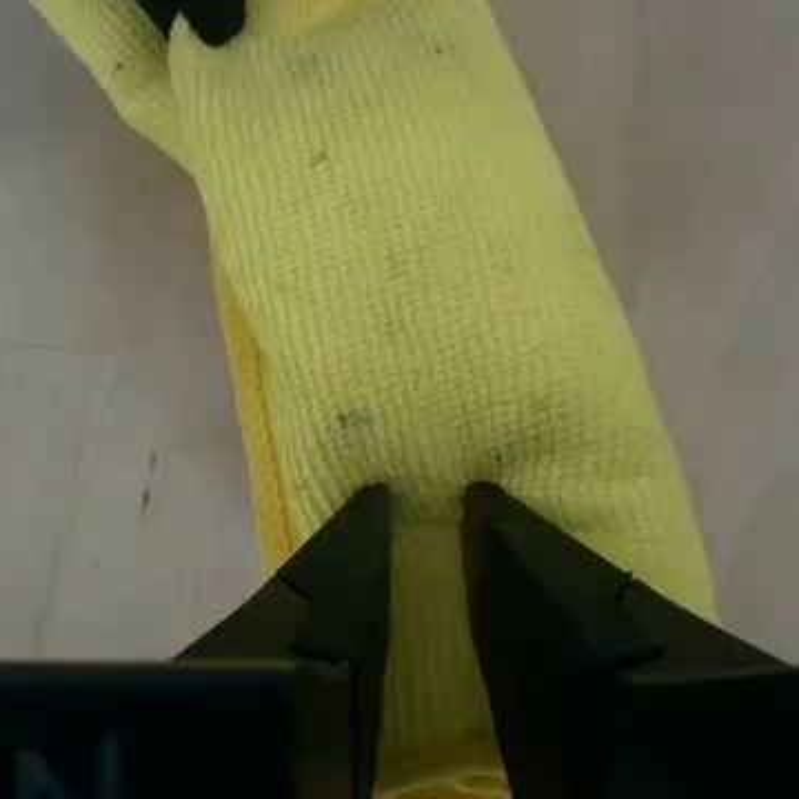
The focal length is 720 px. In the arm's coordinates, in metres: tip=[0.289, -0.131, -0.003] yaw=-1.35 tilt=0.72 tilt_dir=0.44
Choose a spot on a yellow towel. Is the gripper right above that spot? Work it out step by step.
Yellow towel: pixel (433, 358)
Spot straight below the gripper: (420, 530)
Offset right in the picture ≈ 0.004 m
Offset up in the picture ≈ 0.020 m
Picture right, in the arm's axes = (cos(yaw), sin(yaw)) = (cos(-1.35), sin(-1.35)) = (0.219, -0.976)
Picture up, in the arm's axes = (-sin(yaw), cos(yaw)) = (0.976, 0.219)
Move = offset right × picture right + offset up × picture up = 0.004 × (0.219, -0.976) + 0.020 × (0.976, 0.219) = (0.020, 0.000) m
New position = tip + move = (0.289, -0.131) + (0.020, 0.000) = (0.309, -0.131) m
Distance to move = √(0.020² + 0.000²) = 0.02000 m
Lined up (within 0.02 m)? 0.02000 ≥ 0.02, so no
